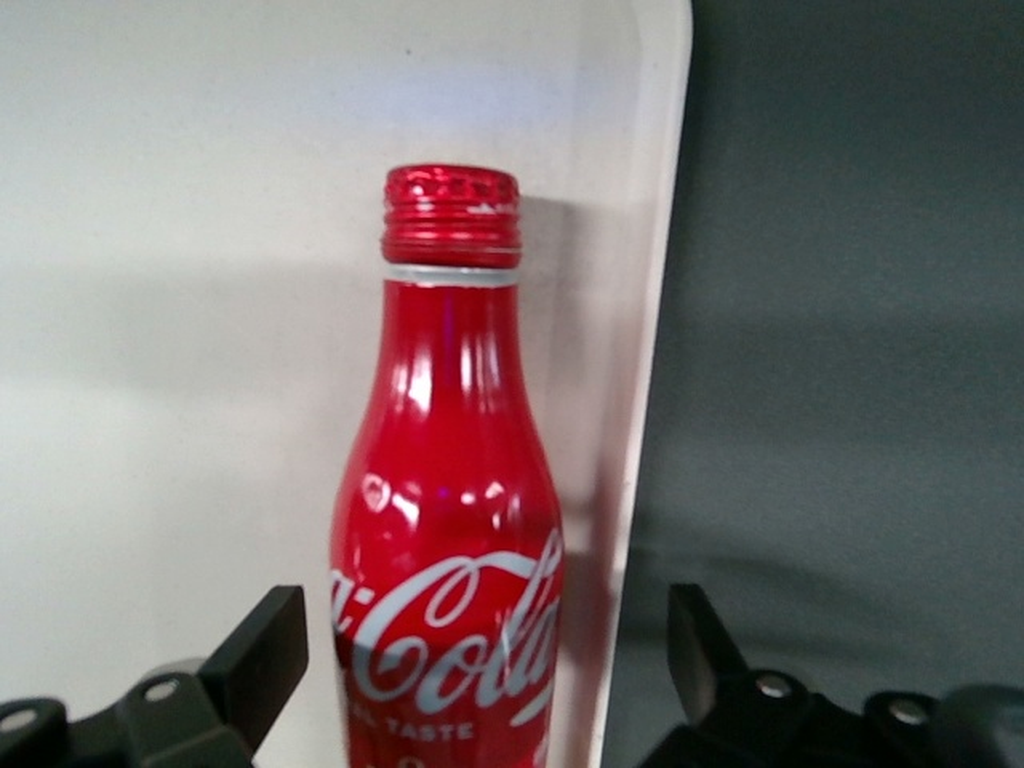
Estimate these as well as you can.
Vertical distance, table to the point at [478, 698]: 55 millimeters.
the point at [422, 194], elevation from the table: 45 millimeters.
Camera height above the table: 165 millimeters.
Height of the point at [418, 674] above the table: 58 millimeters.
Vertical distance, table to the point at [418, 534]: 56 millimeters.
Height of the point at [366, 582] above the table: 56 millimeters.
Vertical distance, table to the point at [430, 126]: 0 millimeters.
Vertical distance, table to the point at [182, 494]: 0 millimeters.
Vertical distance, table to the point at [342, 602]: 52 millimeters.
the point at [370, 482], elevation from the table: 50 millimeters.
